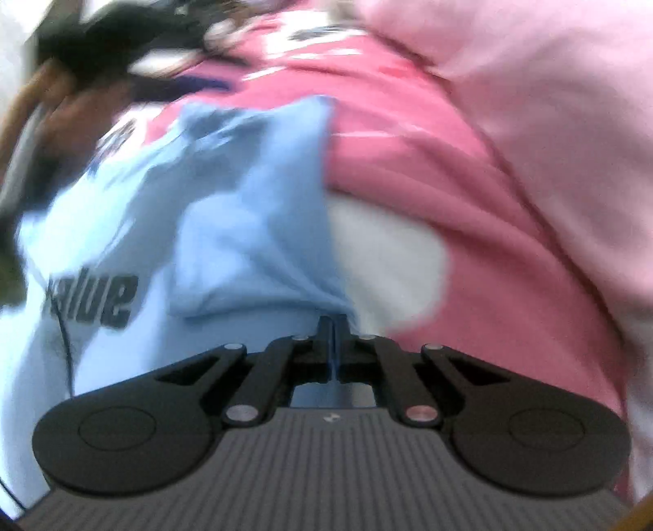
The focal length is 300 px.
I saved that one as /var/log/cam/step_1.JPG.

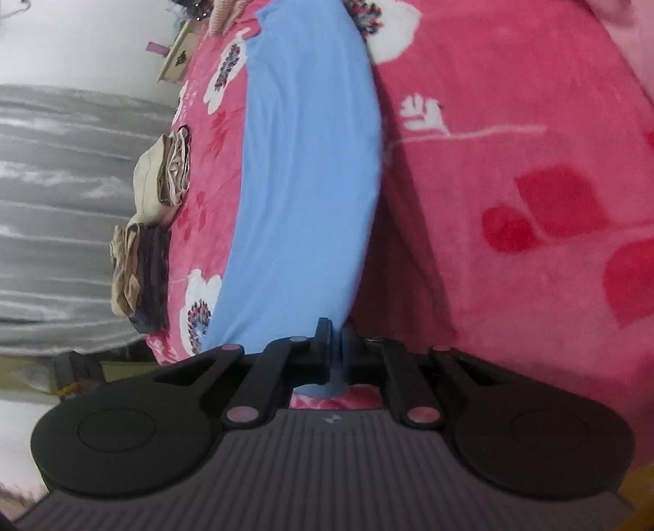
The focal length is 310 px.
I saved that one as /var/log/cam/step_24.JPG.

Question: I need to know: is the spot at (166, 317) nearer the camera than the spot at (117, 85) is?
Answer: yes

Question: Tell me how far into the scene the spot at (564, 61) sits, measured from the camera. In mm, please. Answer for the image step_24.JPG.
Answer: about 133mm

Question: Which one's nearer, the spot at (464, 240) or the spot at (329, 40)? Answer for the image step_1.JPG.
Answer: the spot at (464, 240)

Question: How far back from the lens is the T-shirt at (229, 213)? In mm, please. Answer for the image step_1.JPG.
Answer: about 192mm

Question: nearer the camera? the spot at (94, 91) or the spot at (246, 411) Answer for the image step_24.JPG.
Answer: the spot at (246, 411)

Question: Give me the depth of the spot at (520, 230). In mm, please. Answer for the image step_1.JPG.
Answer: about 148mm

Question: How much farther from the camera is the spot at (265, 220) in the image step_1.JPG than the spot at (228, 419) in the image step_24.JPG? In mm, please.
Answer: 116mm

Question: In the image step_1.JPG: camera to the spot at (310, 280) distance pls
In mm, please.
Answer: about 147mm

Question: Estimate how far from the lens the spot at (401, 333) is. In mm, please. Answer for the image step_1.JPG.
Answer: about 141mm

